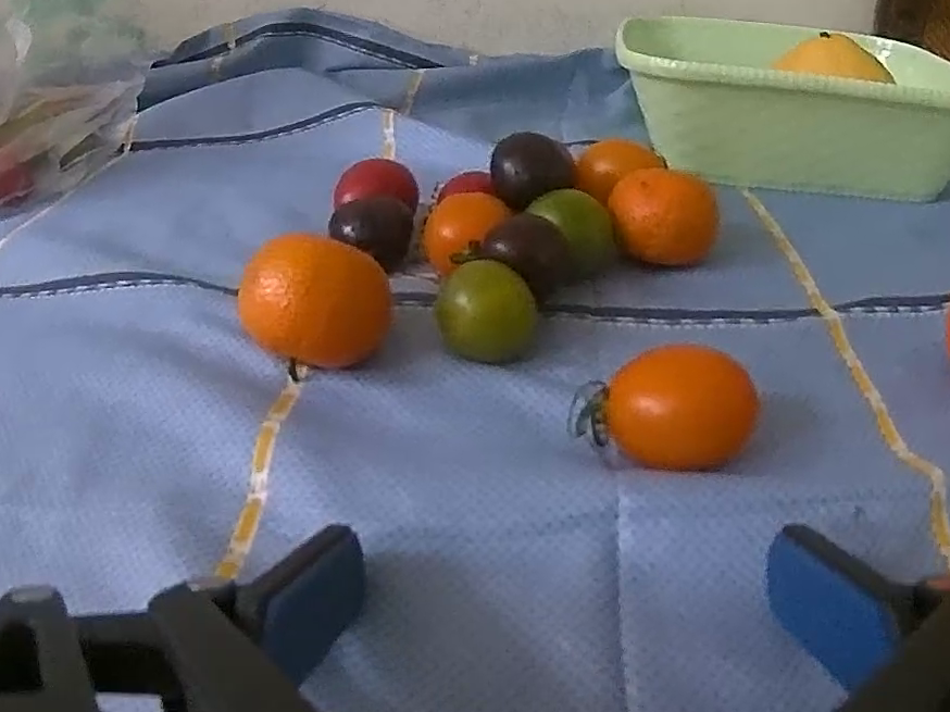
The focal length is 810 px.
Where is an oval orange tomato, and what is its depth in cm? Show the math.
Position in the image: (683, 407)
Opposite edges: (602, 408), (761, 408)
Span in the image = 761 − 602 = 159 px
Physical span ≈ 3.6 cm
Depth = focal length × physical span ÷ span in the image = 810 × 3.6 ÷ 159 = 18.3 cm
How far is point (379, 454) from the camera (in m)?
0.18
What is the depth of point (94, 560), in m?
0.15
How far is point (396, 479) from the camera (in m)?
0.18
